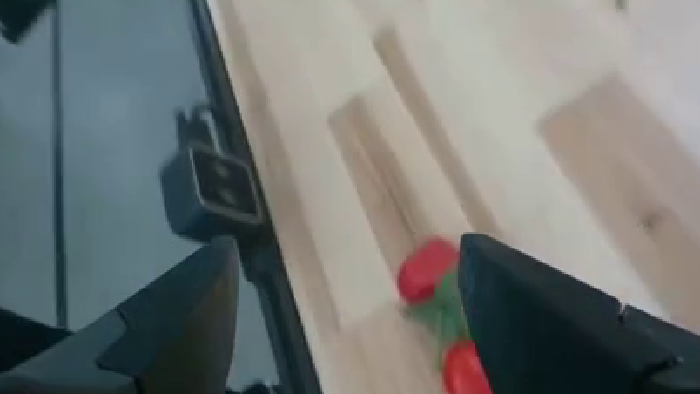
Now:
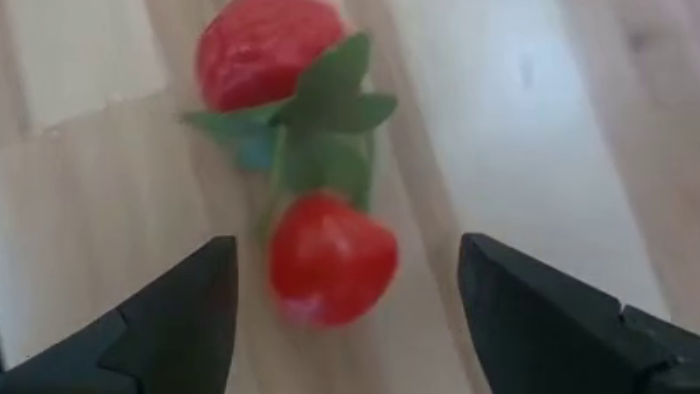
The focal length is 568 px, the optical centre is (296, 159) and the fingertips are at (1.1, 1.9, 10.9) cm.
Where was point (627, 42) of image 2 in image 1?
[642, 225]
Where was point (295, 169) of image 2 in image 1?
[447, 325]
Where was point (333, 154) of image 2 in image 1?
[465, 314]
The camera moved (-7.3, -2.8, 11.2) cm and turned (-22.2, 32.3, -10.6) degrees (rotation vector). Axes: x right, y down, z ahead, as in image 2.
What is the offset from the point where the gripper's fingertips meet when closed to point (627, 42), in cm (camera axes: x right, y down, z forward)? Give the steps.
Same point in image 1: (642, 225)
Lens distortion: small
With the camera's turn undone = (642, 225) rotated by (22.2, -32.3, 10.6) degrees = (292, 30)
Shift in x = 292 - 627 = -335 px
Pixels from centre = 292 - 296 = -4 px
Depth = (focal length × move right - pixels from centre × move ahead) / shift = (568 × (-7.3) - (-4) × 11.2) / (-335) = (-4146.4 - (-44.8)) / (-335) = -4101.6 / (-335) = 12.2 cm
Right of the camera = (x - centre x) × depth / focal length = (627 - 296) × 12.2 / 568 = 7.1 cm
Down from the camera = (y - centre y) × depth / focal length = (42 - 159) × 12.2 / 568 = -2.5 cm
Offset = (right, down, depth) - fingertips = (7.1, -2.5, 12.2) - (1.1, 1.9, 10.9) = (6.0, -4.4, 1.3) cm
Would closing now pinch that exact spot? no
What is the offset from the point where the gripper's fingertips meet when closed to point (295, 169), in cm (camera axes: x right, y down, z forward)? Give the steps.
Same point in image 1: (447, 325)
Lens distortion: small
With the camera's turn undone = (447, 325) rotated by (22.2, -32.3, 10.6) degrees = (104, 90)
Shift in x = 104 - 295 = -191 px
Pixels from centre = 104 - 296 = -192 px
Depth = (focal length × move right - pixels from centre × move ahead) / shift = (568 × (-7.3) - (-192) × 11.2) / (-191) = (-4146.4 - (-2150.4)) / (-191) = -1996 / (-191) = 10.5 cm
Right of the camera = (x - centre x) × depth / focal length = (295 - 296) × 10.5 / 568 = 0.0 cm
Down from the camera = (y - centre y) × depth / focal length = (169 - 159) × 10.5 / 568 = 0.2 cm
Offset = (right, down, depth) - fingertips = (0.0, 0.2, 10.5) - (1.1, 1.9, 10.9) = (-1.1, -1.7, -0.4) cm
Would closing now pinch that exact spot? maybe
